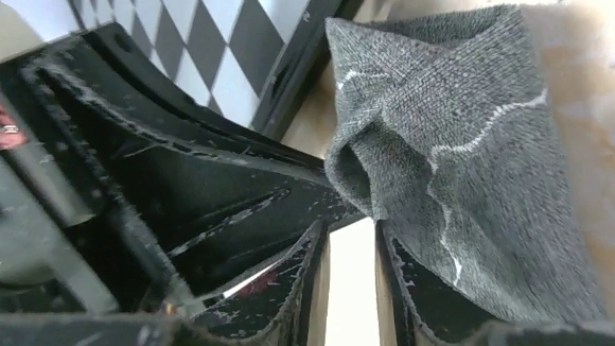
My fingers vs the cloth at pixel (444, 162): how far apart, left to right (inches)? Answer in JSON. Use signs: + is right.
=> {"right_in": 1.0}
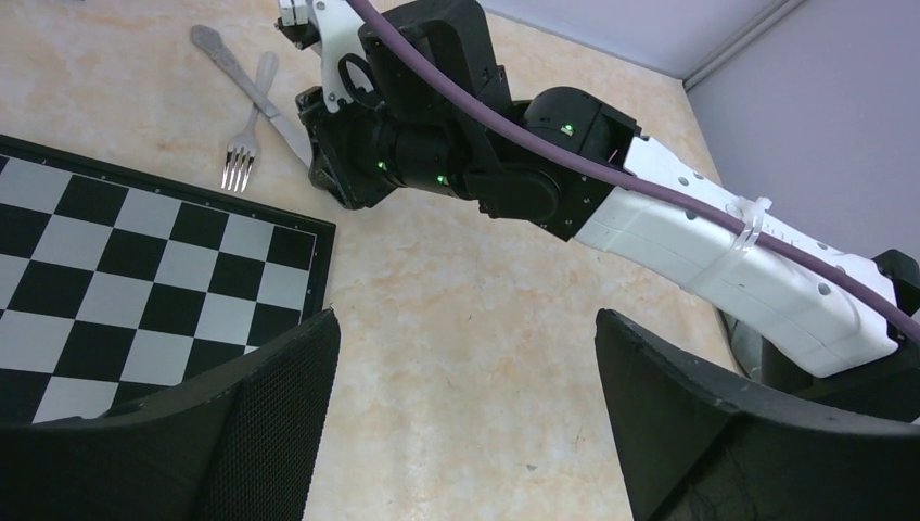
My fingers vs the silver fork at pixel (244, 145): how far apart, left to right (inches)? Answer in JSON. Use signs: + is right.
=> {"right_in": -8.2}
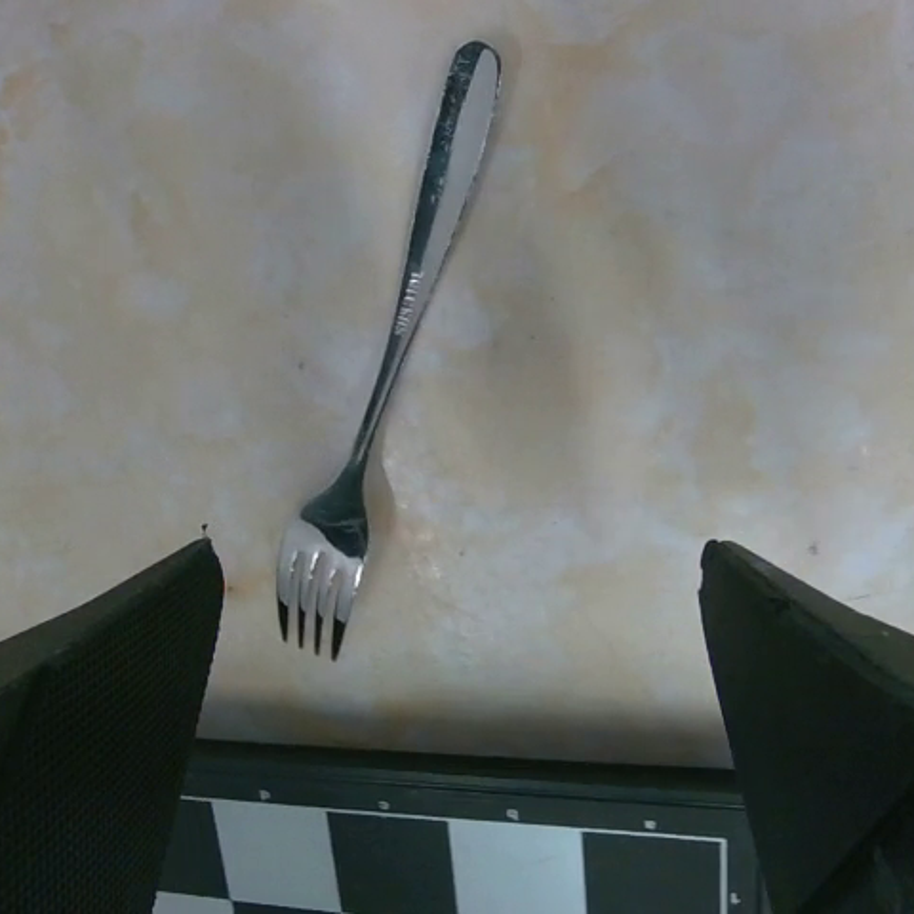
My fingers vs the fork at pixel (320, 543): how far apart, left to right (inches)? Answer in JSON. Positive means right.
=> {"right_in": -1.5}
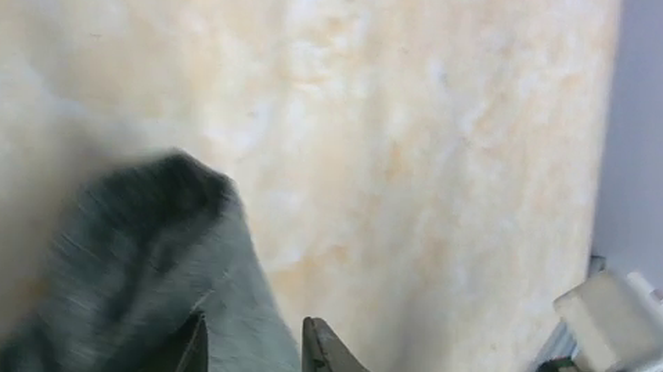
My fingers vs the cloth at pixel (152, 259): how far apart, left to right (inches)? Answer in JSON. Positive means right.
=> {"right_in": -1.0}
